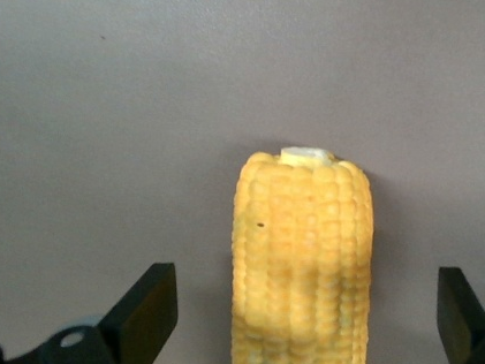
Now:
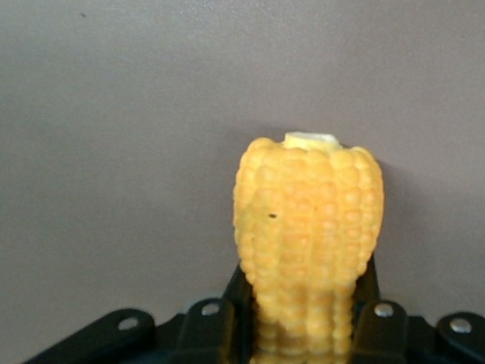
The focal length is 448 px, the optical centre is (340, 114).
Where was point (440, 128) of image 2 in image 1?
[430, 136]
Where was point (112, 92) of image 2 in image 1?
[130, 107]
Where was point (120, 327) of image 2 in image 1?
on the gripper
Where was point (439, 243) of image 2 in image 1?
[431, 241]
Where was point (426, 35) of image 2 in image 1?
[417, 51]
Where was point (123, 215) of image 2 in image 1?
[142, 220]
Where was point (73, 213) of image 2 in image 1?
[95, 219]
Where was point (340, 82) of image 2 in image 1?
[338, 95]
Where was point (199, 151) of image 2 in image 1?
[211, 160]
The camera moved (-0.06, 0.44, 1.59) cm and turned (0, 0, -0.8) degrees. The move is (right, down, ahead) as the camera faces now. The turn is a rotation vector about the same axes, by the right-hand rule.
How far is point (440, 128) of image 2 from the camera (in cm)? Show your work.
Same point in image 1: (430, 136)
Lens distortion: small
Without the rotation = (430, 136) rotated by (0, 0, 0.8) degrees = (430, 137)
Disparity in x = 430 - 440 = -10 px
Pixels from centre = 430 - 340 = 90 px
Depth = (focal length * move right - pixels from centre * move ahead) / disparity = (448 * (-0.06) - 90 * 1.59) / (-10) = (-26.88 - 143.1) / (-10) = -169.98 / (-10) = 17.0 cm
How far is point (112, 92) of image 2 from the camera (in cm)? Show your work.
Same point in image 1: (130, 107)
Lens distortion: small
Without the rotation = (130, 107) rotated by (0, 0, 0.8) degrees = (130, 104)
Disparity in x = 130 - 112 = 18 px
Pixels from centre = 130 - 340 = -210 px
Depth = (focal length * move right - pixels from centre * move ahead) / disparity = (448 * (-0.06) - (-210) * 1.59) / 18 = (-26.88 - (-333.9)) / 18 = 307.02 / 18 = 17.1 cm
